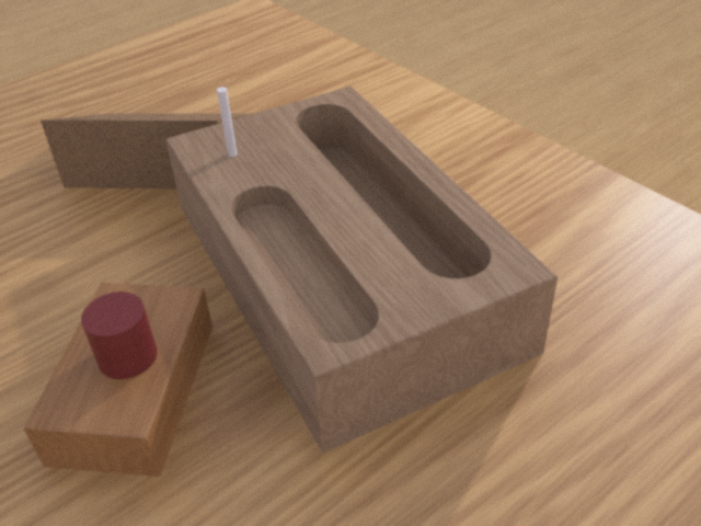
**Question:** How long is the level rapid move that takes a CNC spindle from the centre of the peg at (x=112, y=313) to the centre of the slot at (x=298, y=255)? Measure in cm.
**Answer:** Approximately 7.5 centimetres

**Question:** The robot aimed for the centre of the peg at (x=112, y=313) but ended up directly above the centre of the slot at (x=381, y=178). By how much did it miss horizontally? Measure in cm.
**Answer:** Approximately 13.2 centimetres

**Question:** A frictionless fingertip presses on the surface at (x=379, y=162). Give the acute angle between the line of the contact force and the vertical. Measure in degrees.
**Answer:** Approximately 90°

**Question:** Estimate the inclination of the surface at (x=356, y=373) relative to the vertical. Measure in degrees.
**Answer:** Approximately 0°

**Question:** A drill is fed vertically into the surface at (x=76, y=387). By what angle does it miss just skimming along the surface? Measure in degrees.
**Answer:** Approximately 90°

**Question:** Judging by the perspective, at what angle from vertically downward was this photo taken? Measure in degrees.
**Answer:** Approximately 49°

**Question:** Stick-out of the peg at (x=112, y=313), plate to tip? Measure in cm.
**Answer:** Approximately 2.4 centimetres

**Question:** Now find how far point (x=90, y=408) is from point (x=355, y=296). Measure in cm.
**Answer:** Approximately 10.7 centimetres

